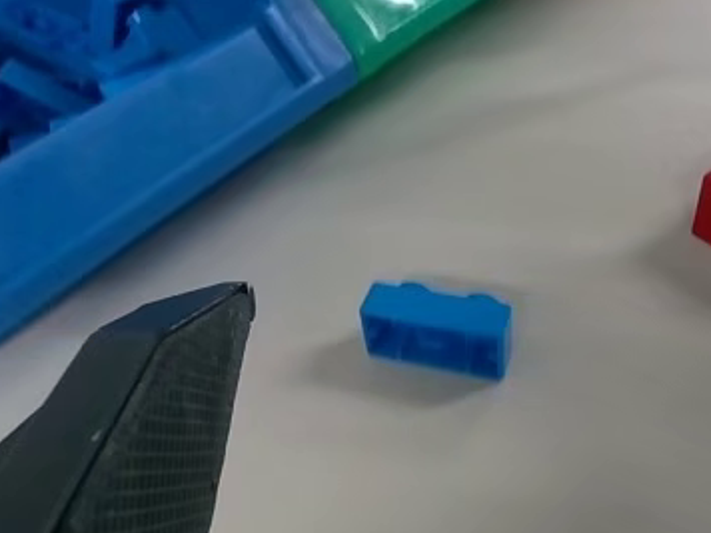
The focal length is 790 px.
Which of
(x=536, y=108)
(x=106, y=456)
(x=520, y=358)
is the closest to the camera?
(x=106, y=456)

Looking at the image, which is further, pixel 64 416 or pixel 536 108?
pixel 536 108

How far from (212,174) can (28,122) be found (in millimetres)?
78

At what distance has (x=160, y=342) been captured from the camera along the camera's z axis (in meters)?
0.078

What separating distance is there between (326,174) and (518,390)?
9.8 cm

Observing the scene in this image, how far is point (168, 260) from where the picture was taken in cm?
22.4

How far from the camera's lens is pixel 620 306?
187 mm

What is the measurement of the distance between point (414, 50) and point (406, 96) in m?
0.029

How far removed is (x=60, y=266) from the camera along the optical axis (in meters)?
0.183

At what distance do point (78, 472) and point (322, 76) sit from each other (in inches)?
6.73

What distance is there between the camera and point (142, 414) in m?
0.071

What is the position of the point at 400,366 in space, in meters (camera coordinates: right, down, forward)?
(0.011, 0.023, 0.184)

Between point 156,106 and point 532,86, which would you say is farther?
point 532,86

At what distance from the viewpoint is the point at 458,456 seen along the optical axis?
16.4cm

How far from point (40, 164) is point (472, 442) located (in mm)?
113

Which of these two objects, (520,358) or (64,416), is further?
(520,358)

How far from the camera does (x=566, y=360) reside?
0.584 ft

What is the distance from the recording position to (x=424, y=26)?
0.811ft

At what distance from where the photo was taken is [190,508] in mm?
82

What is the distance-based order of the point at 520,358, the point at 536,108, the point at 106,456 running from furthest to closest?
the point at 536,108, the point at 520,358, the point at 106,456

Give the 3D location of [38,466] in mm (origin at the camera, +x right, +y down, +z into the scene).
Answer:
(-25, 16, 65)

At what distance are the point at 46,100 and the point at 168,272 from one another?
0.067 metres

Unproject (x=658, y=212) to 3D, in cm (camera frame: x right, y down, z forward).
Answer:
(8.3, -1.5, 20.9)
